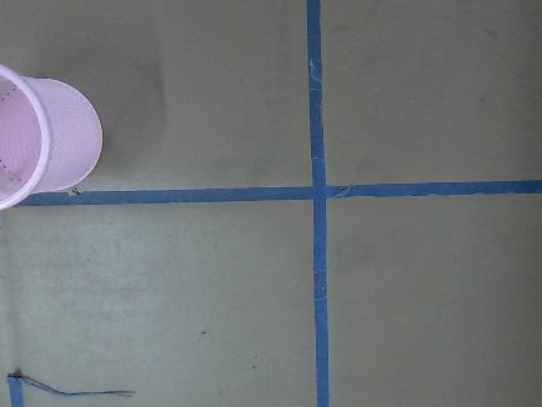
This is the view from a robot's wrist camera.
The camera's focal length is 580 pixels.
What's the camera's distance to point (463, 156)? A rough figure will do.
About 43 centimeters.
What's the camera's distance to point (226, 107)? A rough figure will do.
About 44 centimeters.
What's the camera's distance to point (162, 245)? A rough figure will do.
About 46 centimeters.
What's the camera's distance to point (384, 50)? A rough figure will do.
About 43 centimeters.
What's the camera's distance to point (28, 61)? A rough figure will do.
About 45 centimeters.
What's the camera's distance to point (532, 6)? A rough figure will do.
About 41 centimeters.
Does point (422, 360) sit beyond the 80 centimeters mark from the camera? (Y/N)
N.
